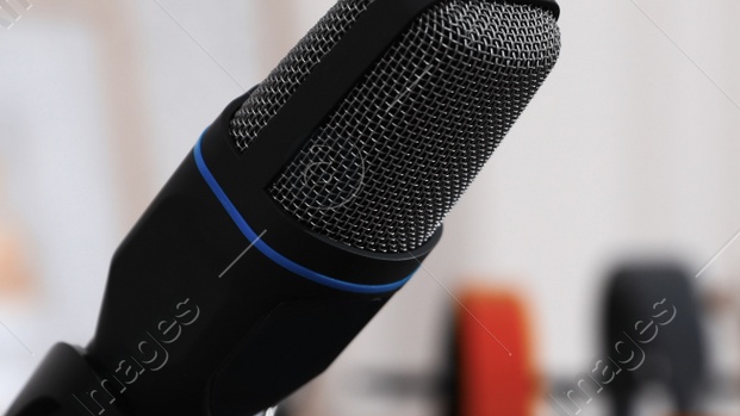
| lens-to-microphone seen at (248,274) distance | 0.54 m |
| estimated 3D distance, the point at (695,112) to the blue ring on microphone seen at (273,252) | 1.46 m |
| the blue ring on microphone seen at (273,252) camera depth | 0.54 m |
